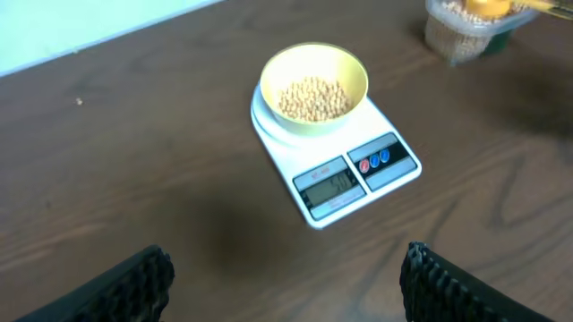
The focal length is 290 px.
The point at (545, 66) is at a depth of 0.44 m.
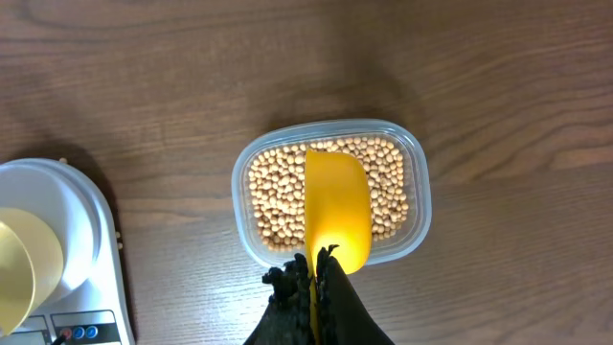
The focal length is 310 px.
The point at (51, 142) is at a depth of 0.33 m.
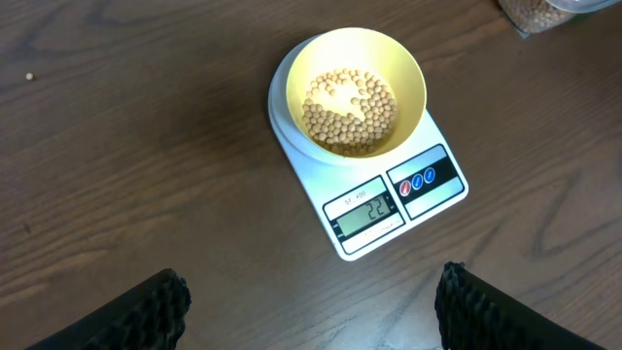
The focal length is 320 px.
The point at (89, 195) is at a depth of 0.32 m.
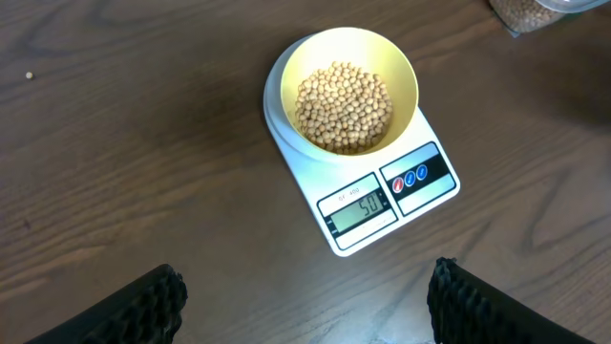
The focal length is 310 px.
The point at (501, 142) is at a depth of 0.35 m.
